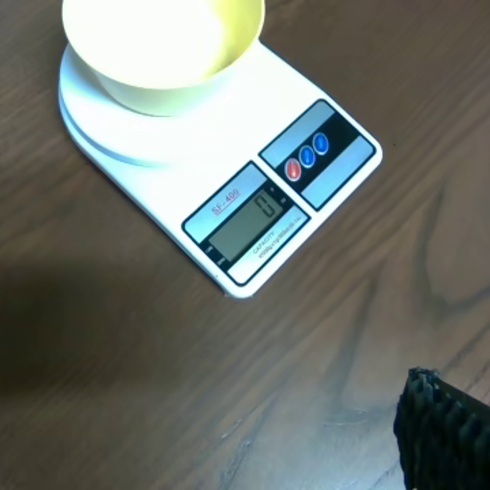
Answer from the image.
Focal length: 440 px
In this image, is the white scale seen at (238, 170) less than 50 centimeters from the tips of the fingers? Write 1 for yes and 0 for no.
1
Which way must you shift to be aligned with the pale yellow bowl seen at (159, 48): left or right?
Left
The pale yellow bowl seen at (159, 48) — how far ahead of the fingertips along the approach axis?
Approx. 25.0 centimeters
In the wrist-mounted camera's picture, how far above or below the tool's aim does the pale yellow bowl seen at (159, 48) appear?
Up by 6.1 centimeters
